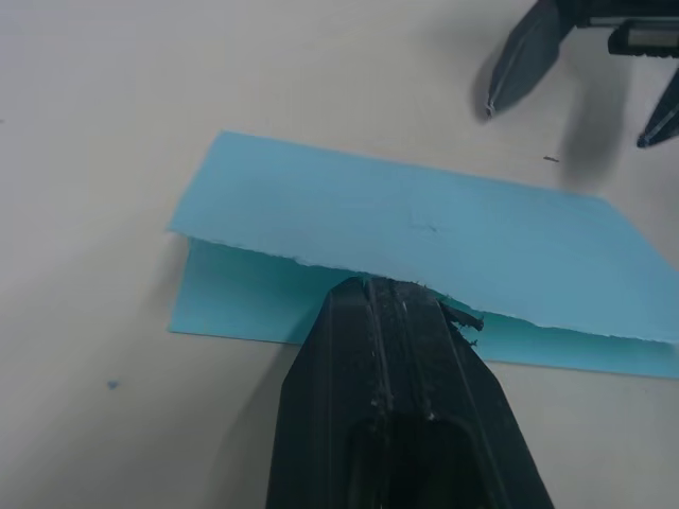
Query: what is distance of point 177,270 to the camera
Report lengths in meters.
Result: 0.105m
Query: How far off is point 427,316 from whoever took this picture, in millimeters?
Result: 69mm
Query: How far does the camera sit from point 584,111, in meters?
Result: 0.186m
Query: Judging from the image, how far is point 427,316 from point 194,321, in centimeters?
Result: 5.6cm
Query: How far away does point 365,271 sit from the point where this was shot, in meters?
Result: 0.089m
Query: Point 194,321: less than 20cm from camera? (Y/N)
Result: Y
